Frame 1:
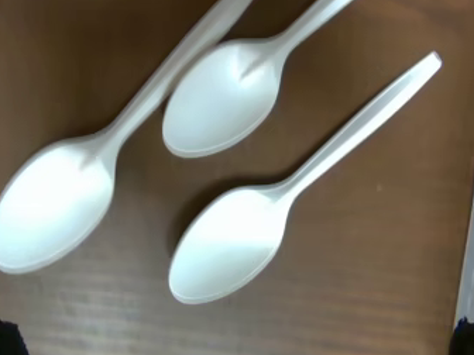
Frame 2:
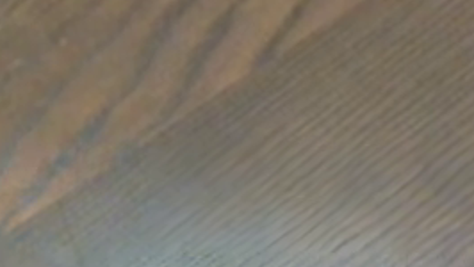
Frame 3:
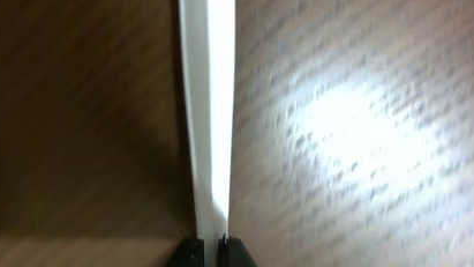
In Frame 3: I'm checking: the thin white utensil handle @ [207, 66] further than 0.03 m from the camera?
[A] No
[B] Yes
[B] Yes
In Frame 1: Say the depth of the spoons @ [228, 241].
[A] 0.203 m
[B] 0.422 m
[A] 0.203 m
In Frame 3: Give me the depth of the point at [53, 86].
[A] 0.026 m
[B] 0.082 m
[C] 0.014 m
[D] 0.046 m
[B] 0.082 m
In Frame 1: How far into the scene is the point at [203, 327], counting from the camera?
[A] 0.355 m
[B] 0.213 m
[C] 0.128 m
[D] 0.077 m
[B] 0.213 m
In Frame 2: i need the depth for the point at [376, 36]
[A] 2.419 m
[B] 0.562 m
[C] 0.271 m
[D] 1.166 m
[C] 0.271 m
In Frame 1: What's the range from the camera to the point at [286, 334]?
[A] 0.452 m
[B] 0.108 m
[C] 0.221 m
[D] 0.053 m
[C] 0.221 m
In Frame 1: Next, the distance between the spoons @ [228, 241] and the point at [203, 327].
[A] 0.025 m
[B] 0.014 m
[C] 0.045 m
[C] 0.045 m
